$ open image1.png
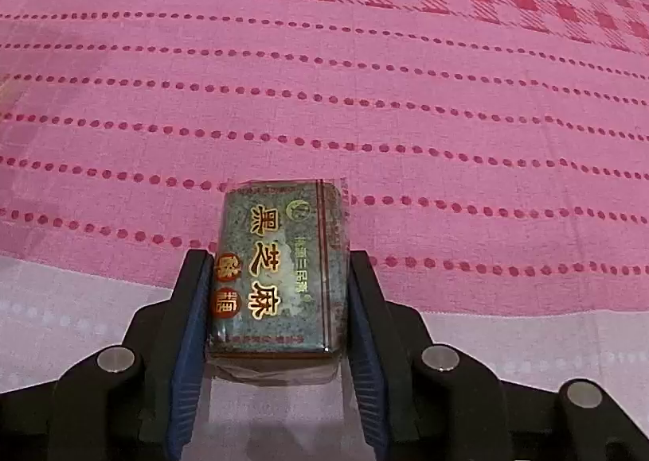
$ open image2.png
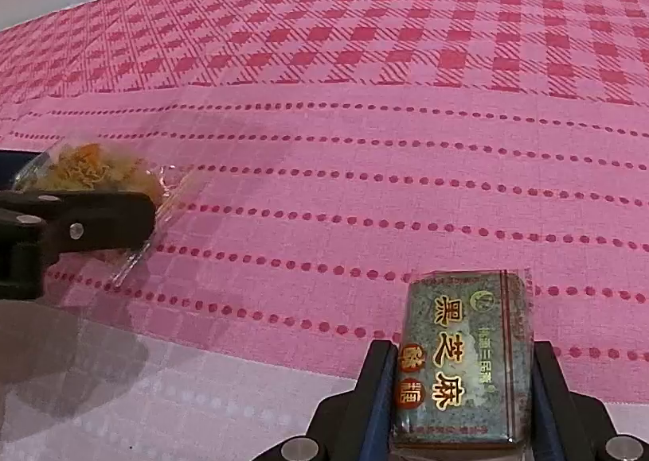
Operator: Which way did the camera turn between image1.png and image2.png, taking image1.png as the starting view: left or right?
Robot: left
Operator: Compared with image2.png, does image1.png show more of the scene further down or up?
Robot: down
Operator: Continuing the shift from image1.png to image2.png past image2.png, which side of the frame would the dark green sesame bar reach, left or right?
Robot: right
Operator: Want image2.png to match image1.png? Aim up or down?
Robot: down
